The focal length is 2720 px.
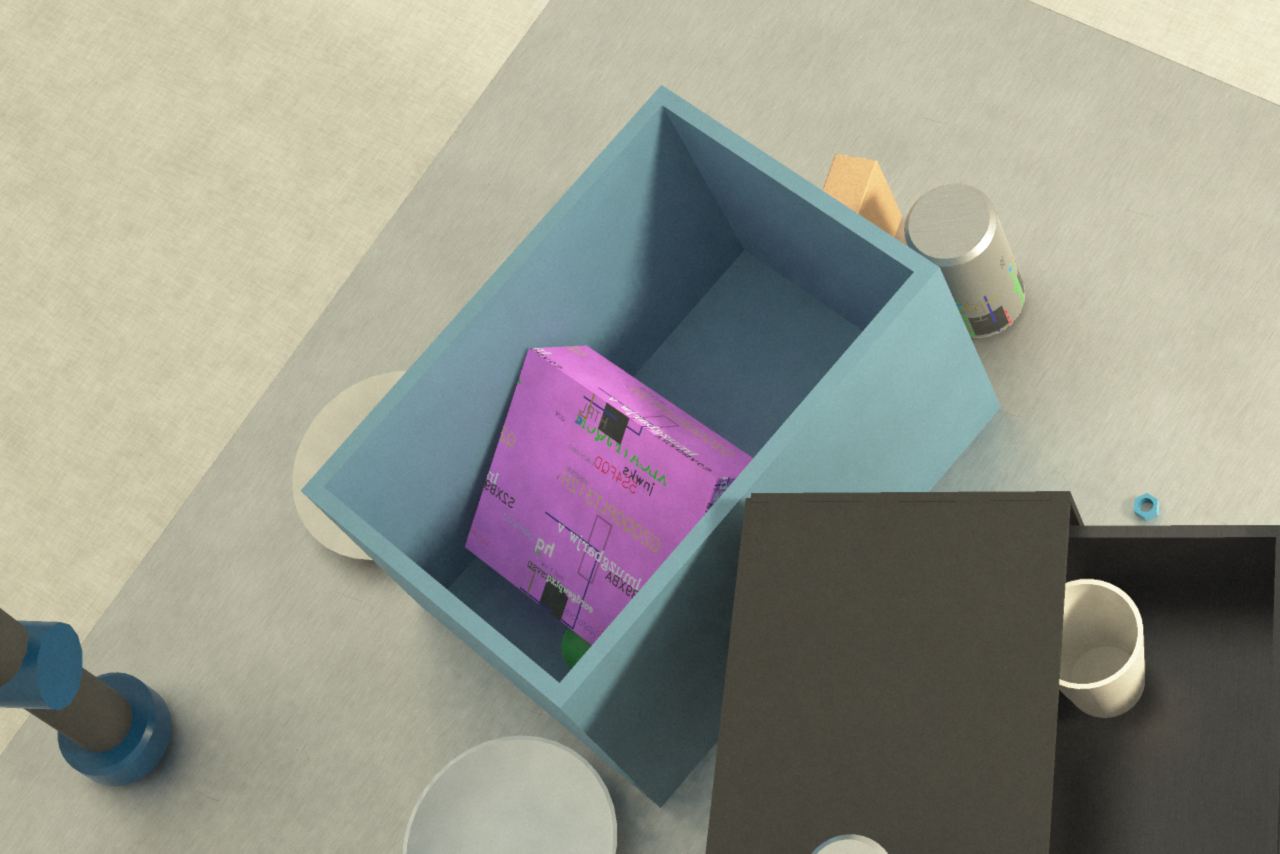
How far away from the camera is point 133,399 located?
3064 millimetres

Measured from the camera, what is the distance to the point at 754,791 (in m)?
1.655

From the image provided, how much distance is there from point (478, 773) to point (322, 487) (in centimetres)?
25.1

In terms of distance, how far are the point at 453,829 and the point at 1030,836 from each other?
51.4 cm

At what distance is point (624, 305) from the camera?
2.009m

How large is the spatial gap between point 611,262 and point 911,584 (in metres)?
0.404

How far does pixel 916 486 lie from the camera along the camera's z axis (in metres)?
1.942

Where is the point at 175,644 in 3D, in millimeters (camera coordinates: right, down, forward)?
(-359, 168, 2101)

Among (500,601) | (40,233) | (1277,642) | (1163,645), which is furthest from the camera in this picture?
(40,233)

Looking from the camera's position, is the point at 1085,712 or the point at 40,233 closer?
the point at 1085,712

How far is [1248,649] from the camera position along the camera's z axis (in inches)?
67.49

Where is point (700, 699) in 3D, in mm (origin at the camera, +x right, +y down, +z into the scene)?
(42, 188, 1875)

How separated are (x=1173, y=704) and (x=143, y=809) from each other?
0.793 metres

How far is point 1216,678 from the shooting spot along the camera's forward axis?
1713 millimetres

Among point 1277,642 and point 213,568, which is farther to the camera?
point 213,568

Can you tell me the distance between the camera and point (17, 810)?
6.831 ft

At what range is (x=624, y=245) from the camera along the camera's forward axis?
6.448 ft
